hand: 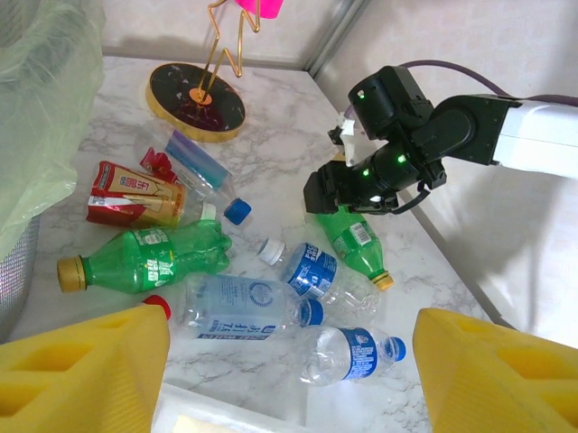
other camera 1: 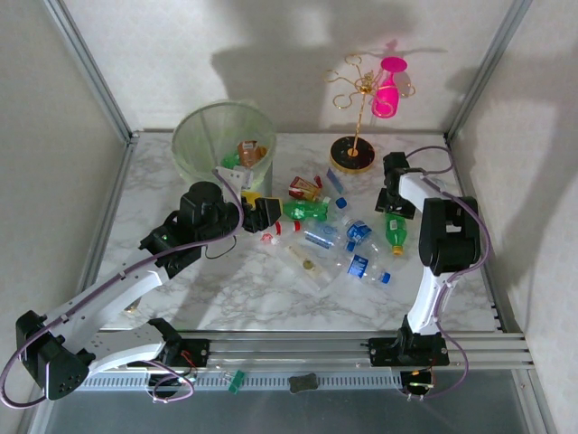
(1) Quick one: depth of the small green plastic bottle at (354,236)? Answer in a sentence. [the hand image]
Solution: The z-distance from the camera to the small green plastic bottle at (354,236) is 49.3 cm.
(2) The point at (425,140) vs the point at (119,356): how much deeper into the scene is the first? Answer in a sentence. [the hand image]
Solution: The depth gap between the point at (119,356) and the farther point at (425,140) is 27.6 cm.
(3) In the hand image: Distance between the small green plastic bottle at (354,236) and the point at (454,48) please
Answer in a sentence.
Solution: The distance from the small green plastic bottle at (354,236) to the point at (454,48) is 42.6 cm.
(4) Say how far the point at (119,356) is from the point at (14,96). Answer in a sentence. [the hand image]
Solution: The Euclidean distance from the point at (119,356) to the point at (14,96) measures 7.6 cm.
